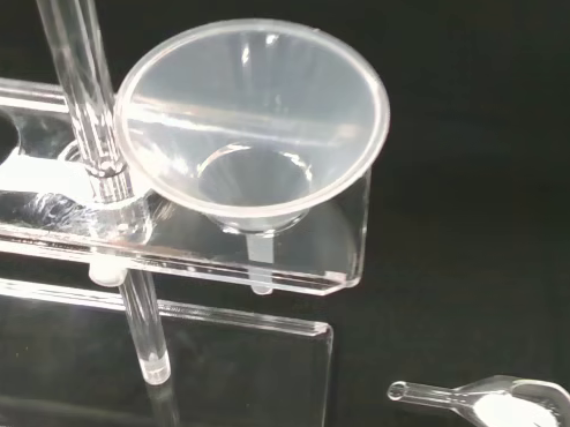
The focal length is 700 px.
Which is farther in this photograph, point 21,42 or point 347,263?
point 21,42

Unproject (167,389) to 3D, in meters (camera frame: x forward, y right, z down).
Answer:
(0.405, -0.067, 0.101)

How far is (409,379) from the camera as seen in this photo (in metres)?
0.416

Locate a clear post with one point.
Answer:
[96, 130]

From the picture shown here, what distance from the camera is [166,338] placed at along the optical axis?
424mm

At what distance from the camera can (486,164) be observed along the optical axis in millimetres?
527

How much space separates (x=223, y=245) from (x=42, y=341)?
22.2cm

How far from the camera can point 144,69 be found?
9.87 inches

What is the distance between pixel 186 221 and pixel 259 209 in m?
0.049

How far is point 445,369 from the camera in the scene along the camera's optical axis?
1.379ft

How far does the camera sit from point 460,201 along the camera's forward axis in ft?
1.653

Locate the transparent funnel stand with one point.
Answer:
[314, 268]

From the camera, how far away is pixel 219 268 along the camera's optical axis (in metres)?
0.244

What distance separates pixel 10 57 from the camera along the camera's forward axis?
0.577 metres

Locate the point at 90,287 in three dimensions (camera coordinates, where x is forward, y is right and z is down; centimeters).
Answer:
(44.6, -12.2, 4.7)

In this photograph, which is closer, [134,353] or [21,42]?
[134,353]

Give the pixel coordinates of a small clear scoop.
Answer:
(500, 406)

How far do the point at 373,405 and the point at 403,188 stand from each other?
0.169 m

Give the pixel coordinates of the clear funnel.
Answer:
(255, 124)

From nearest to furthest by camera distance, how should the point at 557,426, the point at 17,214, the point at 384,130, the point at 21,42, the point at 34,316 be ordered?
the point at 384,130 < the point at 17,214 < the point at 557,426 < the point at 34,316 < the point at 21,42

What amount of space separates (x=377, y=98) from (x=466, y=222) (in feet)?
0.895
